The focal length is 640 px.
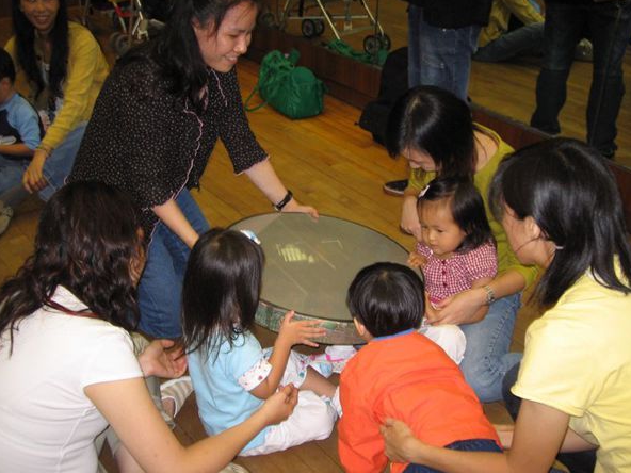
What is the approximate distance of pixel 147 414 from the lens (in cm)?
119

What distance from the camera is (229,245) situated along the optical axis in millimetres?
1525

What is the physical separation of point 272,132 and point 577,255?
2945mm

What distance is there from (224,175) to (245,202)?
0.34m

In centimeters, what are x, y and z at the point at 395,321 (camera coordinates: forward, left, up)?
(156, -20, -21)

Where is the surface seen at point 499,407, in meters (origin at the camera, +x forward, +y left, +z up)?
(2.05, -0.59, -0.55)

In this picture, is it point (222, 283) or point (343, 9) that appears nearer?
point (222, 283)

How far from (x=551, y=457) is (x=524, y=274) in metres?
0.84

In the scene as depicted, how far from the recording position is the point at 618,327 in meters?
1.13

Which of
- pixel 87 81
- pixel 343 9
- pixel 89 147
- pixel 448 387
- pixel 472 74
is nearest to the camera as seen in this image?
pixel 448 387

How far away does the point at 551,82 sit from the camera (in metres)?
3.26

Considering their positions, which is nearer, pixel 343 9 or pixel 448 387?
pixel 448 387

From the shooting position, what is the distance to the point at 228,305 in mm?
1541

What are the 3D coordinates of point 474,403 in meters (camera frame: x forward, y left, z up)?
(1.43, -0.36, -0.37)

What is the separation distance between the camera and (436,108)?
187 cm

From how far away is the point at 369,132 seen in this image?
12.9 feet

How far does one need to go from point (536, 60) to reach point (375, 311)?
8.72 ft

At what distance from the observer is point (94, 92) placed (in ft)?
9.50

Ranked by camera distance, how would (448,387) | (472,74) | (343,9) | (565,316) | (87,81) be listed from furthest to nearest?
(343,9) → (472,74) → (87,81) → (448,387) → (565,316)

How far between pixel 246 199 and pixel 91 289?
1.96m

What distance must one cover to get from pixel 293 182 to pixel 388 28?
1614 mm

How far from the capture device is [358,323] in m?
1.62

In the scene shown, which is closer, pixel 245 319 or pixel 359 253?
pixel 245 319
